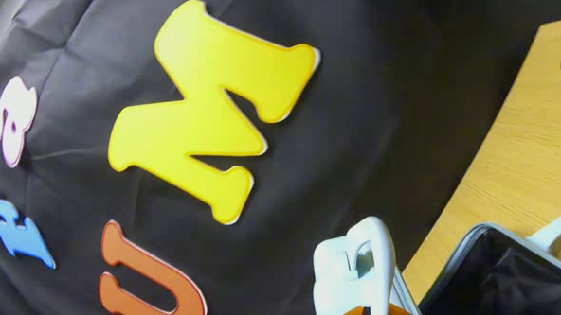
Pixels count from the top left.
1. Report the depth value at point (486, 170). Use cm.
Point (486, 170) lies at roughly 42.7 cm from the camera.
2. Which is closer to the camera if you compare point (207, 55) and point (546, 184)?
Of point (207, 55) and point (546, 184), the lower depth value goes to point (546, 184).
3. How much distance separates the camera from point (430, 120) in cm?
The camera sees point (430, 120) at a depth of 44.5 cm.
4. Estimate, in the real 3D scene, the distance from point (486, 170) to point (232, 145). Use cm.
Straight-line distance, point (486, 170) to point (232, 145): 43.4 cm.
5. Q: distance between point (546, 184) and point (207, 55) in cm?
The vector from point (546, 184) to point (207, 55) has a length of 56.6 cm.
